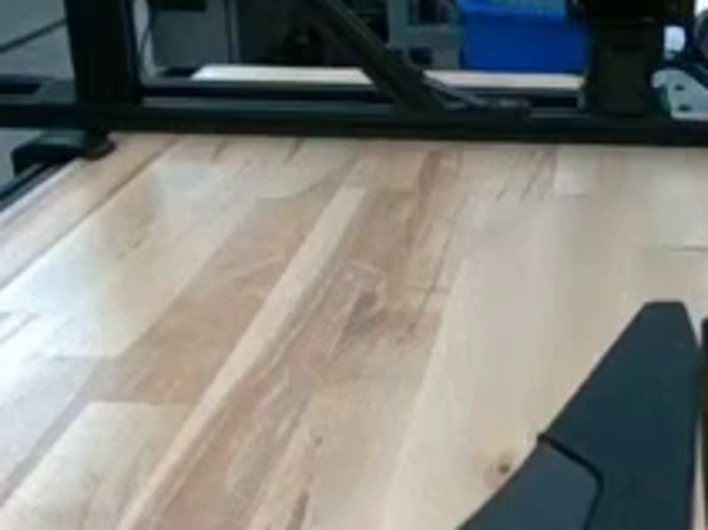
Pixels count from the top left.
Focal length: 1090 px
Pixel 387,182 is less than 70 inches from camera, true? Return a boolean. Answer: true
Pixel 320,353 is less than 10 inches from camera, true? Return a boolean. Answer: false
Pixel 55,162 is less than 20 inches from camera, true? Return a boolean. Answer: false
Pixel 488,58 is less than 60 inches from camera, true? Return a boolean. Answer: false
Pixel 196,320 is less than 10 inches from camera, true? Return a boolean. Answer: false
